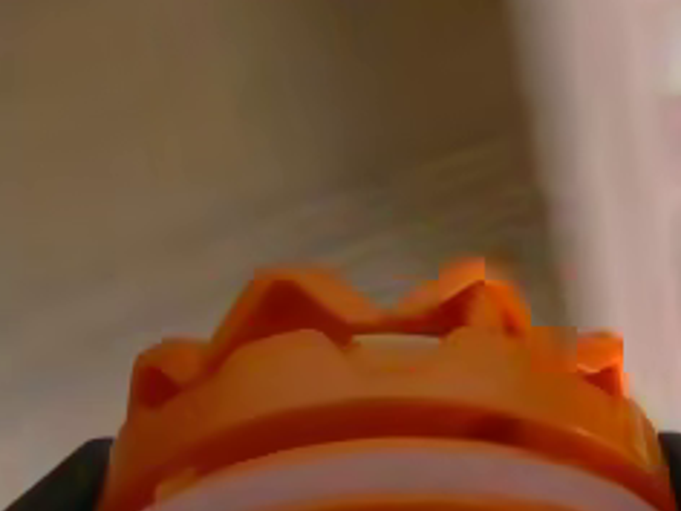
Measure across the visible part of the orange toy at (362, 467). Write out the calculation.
Actual size ≈ 4.5 cm
Edges: (111, 467), (662, 467)
Size in pixels = 662 - 111 = 551 px
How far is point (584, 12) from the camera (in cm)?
22.1
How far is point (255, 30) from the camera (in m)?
0.291
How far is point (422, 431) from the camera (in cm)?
7.0
